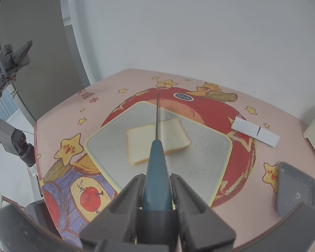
Q1. Say the depth of point (137, 193).
[1] 262 millimeters
[2] 32 millimeters
[3] 64 millimeters
[4] 130 millimeters
A1. [3]

Q2. Q: distance between point (146, 157) and point (69, 118)?
[1] 445 millimeters
[2] 298 millimeters
[3] 200 millimeters
A2. [2]

Q3. Is point (69, 118) or point (114, 67) the nearer one?
[1] point (69, 118)
[2] point (114, 67)
A3. [1]

Q4. how far is it point (114, 67) to point (72, 107)
[1] 316 millimeters
[2] 508 millimeters
A4. [2]

